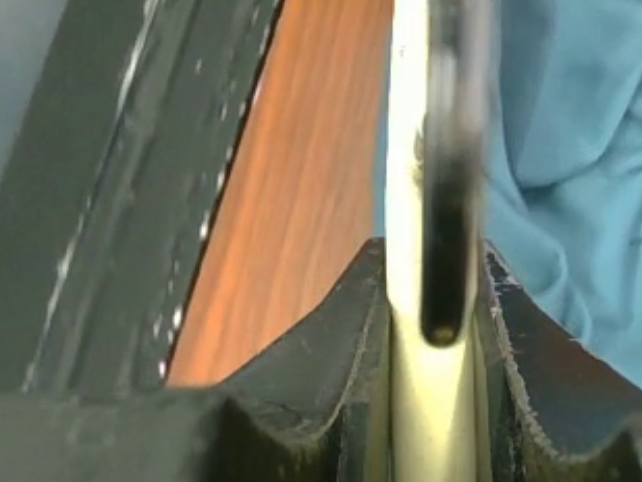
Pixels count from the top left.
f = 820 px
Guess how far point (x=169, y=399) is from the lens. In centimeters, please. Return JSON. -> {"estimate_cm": 4}
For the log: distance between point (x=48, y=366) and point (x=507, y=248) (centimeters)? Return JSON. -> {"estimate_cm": 22}
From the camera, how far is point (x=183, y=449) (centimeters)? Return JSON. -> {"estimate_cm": 4}
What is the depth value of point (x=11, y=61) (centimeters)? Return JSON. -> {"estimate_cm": 43}
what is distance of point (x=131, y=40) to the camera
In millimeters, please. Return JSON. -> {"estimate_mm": 416}
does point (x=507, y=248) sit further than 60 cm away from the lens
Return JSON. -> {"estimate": false}
